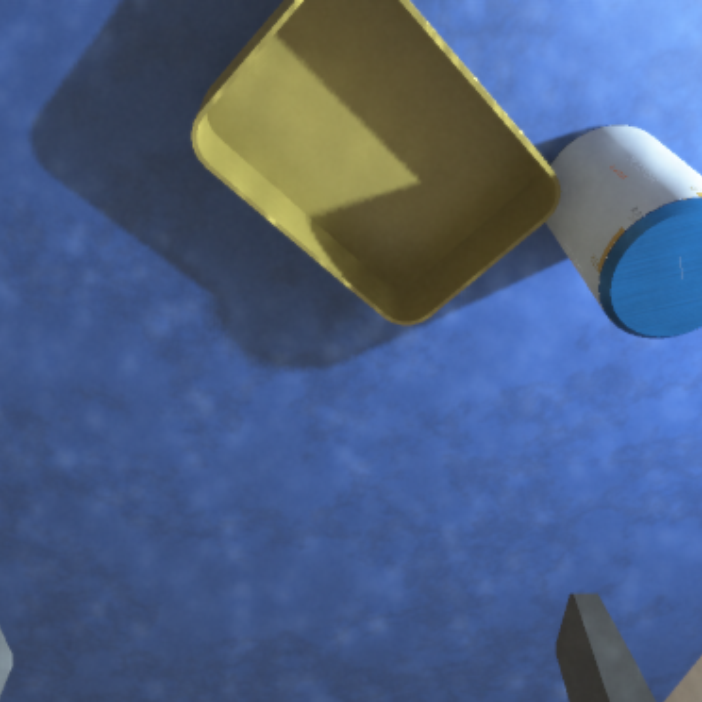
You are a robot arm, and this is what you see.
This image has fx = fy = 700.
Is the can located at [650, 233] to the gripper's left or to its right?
right
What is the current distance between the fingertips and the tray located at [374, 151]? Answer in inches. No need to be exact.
12
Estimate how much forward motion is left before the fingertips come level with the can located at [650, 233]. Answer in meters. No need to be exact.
0.21
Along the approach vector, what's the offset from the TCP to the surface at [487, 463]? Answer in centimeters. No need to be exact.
32
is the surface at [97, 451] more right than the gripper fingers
No.
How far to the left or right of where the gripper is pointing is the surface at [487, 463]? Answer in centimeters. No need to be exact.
12 right
